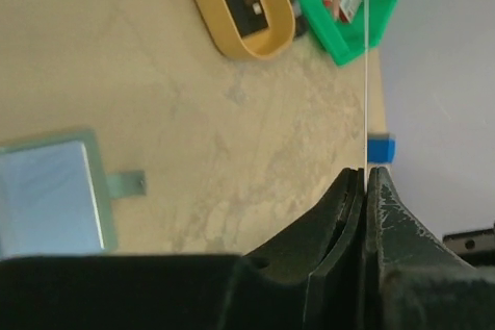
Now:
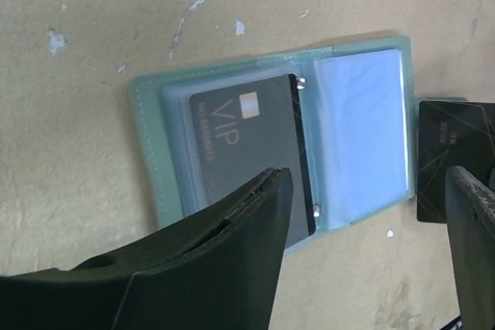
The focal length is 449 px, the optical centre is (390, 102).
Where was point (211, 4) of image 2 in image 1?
out of view
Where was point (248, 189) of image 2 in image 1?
on the gripper
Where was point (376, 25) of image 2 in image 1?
[61, 123]
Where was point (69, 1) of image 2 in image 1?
out of view
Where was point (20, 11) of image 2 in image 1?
out of view
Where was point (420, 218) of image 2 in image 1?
hidden
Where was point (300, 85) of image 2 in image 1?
out of view
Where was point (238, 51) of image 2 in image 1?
out of view
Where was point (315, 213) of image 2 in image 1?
out of view
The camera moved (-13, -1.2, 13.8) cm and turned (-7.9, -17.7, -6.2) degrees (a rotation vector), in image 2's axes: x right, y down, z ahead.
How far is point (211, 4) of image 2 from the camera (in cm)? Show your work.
In image 1: out of view, so can't triangulate
Depth: about 19.7 cm
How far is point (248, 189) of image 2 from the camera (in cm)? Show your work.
In image 1: it moves with the camera, so can't triangulate
Depth: about 11.5 cm
